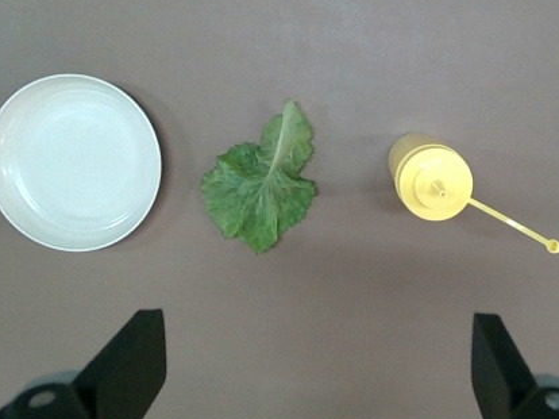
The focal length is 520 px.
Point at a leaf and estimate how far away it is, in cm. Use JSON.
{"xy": [257, 193], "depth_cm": 58.4}
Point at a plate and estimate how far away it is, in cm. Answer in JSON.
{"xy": [72, 160], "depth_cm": 59.6}
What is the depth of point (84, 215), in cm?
60.0
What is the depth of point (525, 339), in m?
0.609
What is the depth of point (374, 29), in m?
0.588
